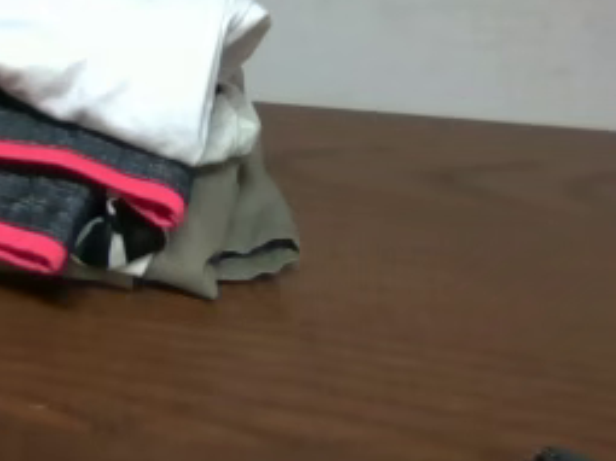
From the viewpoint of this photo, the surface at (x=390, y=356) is 0.38 m away.
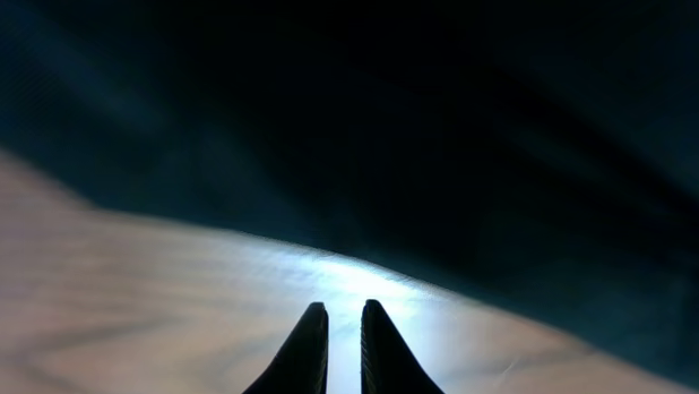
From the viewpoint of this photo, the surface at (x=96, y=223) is 0.13 m away.
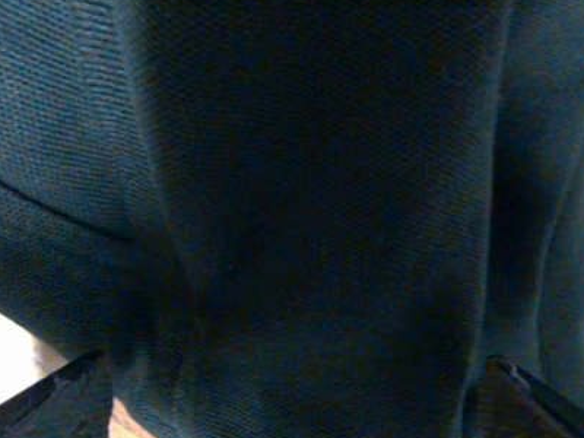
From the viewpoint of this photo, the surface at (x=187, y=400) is 0.09 m away.
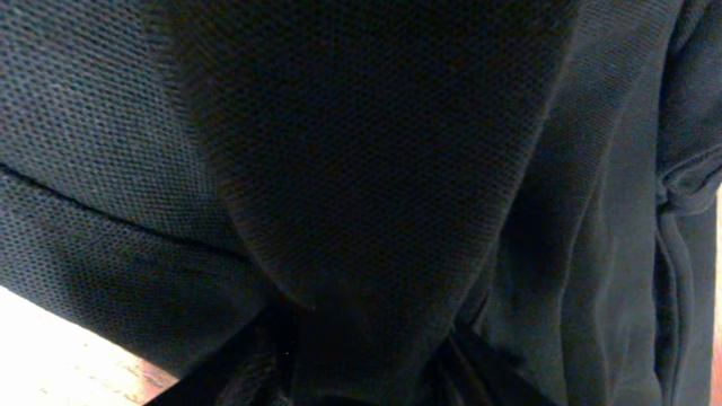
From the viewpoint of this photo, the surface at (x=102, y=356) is 0.09 m away.
